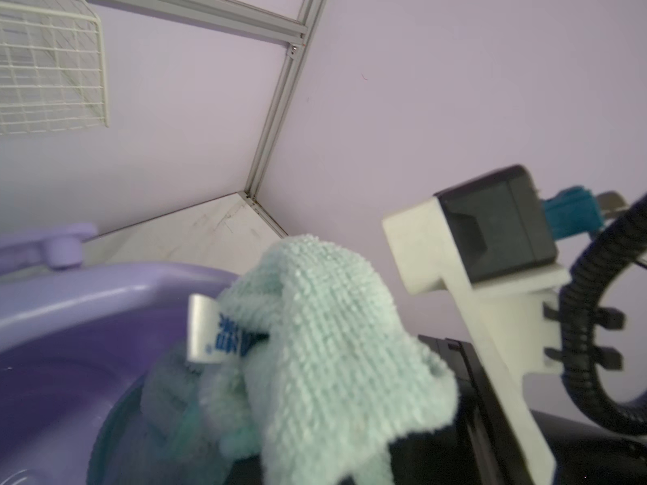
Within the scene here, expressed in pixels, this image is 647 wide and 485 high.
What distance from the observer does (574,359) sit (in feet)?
0.345

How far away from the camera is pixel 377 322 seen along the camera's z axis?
2.36 inches

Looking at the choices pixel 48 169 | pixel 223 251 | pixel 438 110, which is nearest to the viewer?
pixel 48 169

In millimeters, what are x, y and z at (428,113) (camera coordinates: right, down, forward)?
(194, -228, 535)

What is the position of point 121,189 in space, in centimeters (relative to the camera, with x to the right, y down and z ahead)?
(-37.6, -9.2, 46.5)

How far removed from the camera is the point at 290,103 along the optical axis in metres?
0.679

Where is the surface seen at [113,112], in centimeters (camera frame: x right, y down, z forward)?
(-32.0, -18.5, 37.7)

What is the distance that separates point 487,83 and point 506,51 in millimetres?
43

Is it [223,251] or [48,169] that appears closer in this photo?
[48,169]

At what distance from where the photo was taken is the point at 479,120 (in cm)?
49.9

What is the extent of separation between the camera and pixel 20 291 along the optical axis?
0.206 ft

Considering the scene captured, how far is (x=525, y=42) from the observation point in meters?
0.441

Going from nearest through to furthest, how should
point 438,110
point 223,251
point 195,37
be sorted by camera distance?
point 195,37 < point 438,110 < point 223,251

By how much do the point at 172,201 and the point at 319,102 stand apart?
403 mm

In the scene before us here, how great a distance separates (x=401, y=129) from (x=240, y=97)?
13.44 inches

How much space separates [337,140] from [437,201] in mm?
593

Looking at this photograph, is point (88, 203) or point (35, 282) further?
point (88, 203)

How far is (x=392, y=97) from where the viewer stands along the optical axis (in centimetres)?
55.9

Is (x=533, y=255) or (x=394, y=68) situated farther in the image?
(x=394, y=68)

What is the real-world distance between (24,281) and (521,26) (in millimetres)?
611

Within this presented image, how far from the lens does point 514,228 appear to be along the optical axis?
9.3 cm

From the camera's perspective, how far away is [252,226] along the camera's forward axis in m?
0.685

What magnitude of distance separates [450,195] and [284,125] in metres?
0.687
